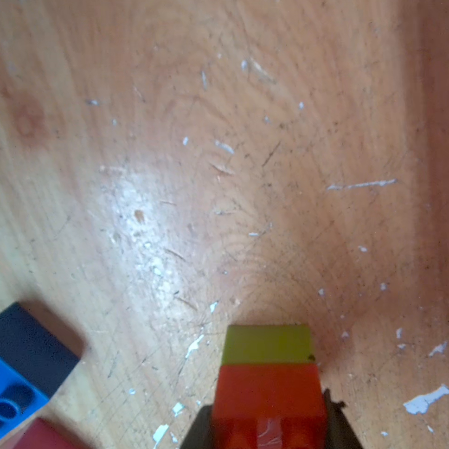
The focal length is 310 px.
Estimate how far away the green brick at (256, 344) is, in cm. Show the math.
Physical span ≈ 3.0 cm
Edge pixels: (223, 345), (312, 344)
Apparent span = √((312 - 223)² + (345 - 344)²) = 89 px
Distance = focal length · physical span / apparent span = 310 · 3.0 / 89 = 10.4 cm
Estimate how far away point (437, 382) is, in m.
0.128
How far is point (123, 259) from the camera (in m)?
0.109
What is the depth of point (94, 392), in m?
0.129
